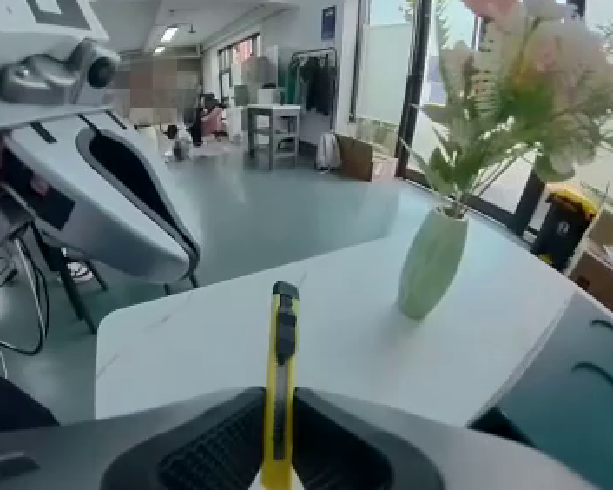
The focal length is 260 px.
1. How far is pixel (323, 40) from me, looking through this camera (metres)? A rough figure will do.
3.15 metres
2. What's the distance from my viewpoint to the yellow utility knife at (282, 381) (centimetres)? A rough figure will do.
11 centimetres
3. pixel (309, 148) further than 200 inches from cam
no
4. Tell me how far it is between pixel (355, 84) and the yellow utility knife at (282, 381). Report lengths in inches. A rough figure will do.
159 inches
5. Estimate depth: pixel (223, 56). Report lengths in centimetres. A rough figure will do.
454 centimetres
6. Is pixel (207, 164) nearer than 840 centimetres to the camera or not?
yes
